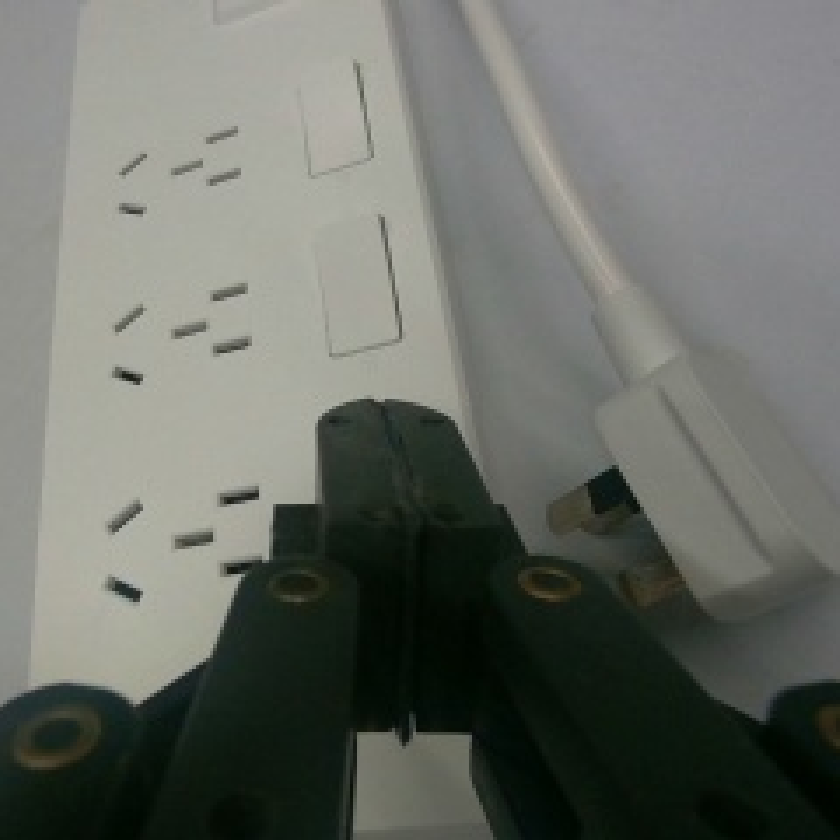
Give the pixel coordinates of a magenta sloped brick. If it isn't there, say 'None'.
None
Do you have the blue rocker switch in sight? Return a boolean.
false
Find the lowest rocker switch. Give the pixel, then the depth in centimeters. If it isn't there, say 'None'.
(358, 281), 14 centimeters
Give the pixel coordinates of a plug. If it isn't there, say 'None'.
(722, 502)
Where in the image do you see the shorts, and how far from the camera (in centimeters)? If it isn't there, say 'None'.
None
